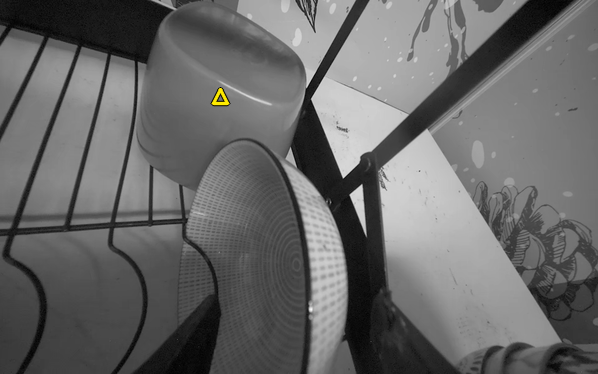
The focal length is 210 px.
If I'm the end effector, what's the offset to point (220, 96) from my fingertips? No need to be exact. left 0.04 meters / up 0.08 meters / forward 0.05 meters
